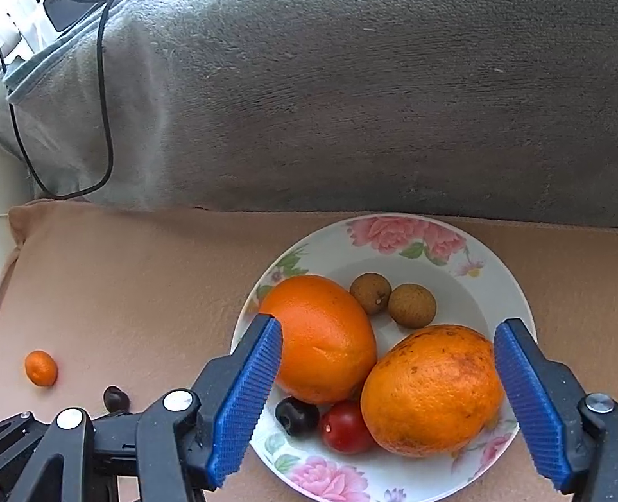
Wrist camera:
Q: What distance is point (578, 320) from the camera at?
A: ~19.5 cm
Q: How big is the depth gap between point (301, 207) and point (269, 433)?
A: ~6.8 cm
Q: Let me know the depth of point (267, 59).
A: ~16.5 cm
